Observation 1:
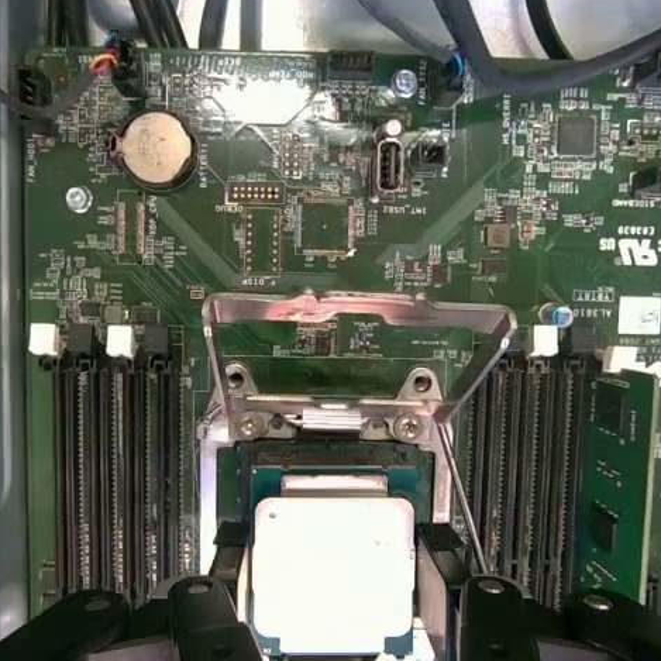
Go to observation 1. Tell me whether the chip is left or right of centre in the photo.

right

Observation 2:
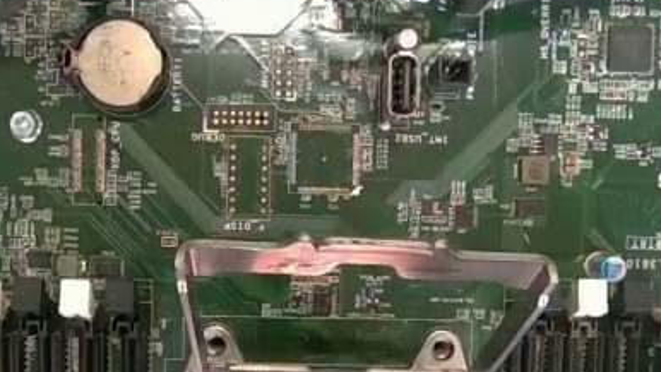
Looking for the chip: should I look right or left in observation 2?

right

